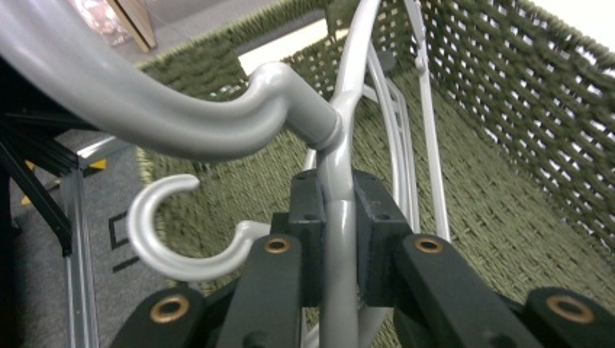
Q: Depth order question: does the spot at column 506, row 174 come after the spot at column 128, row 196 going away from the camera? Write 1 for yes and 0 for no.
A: 0
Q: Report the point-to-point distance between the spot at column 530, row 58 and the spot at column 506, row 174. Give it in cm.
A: 9.5 centimetres
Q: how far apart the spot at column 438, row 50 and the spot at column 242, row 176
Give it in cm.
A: 21.2 centimetres
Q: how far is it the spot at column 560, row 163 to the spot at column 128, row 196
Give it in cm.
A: 120.2 centimetres
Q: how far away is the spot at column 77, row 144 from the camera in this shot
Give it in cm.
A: 121.2 centimetres
